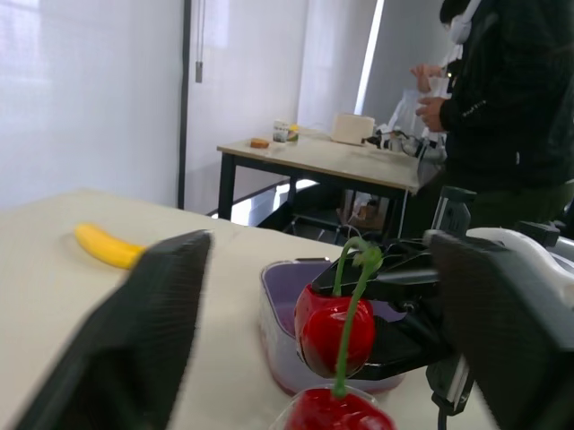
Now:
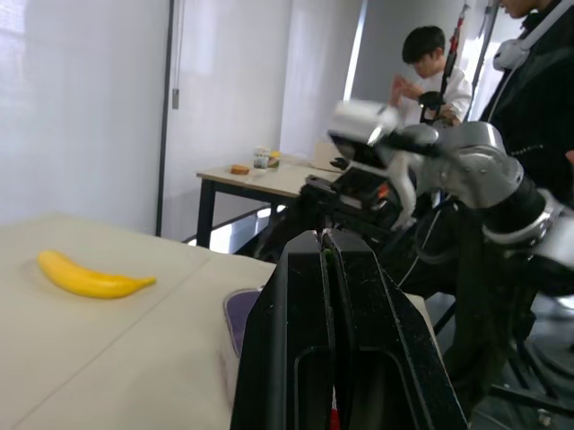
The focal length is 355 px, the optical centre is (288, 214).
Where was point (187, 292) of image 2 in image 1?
[220, 264]
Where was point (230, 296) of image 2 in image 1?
[267, 268]
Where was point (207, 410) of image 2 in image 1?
[251, 378]
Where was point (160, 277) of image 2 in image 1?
hidden
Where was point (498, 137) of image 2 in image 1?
moved
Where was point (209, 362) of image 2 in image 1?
[248, 332]
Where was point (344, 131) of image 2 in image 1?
moved
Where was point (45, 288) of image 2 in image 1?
[84, 260]
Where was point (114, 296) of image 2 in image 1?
hidden
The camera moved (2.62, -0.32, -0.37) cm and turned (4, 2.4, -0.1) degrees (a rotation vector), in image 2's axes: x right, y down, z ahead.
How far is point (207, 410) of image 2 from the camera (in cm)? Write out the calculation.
Same point in image 1: (251, 378)
Lens distortion: small
Without the rotation = (251, 378) rotated by (-4, -2.4, 0.1) degrees = (234, 410)
Parallax in x = 234 - 207 = 27 px
Pixels from centre = 234 - 288 = -54 px
Depth = (focal length · move right - pixels from centre · move ahead) / parallax = (355 · 2.62 - (-54) · (-0.37)) / 27 = (930.1 - 19.98) / 27 = 910.12 / 27 = 33.7 cm
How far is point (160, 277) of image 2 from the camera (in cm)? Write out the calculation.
Same point in image 1: hidden, so can't triangulate
Depth by eye ≈ 56.6 cm
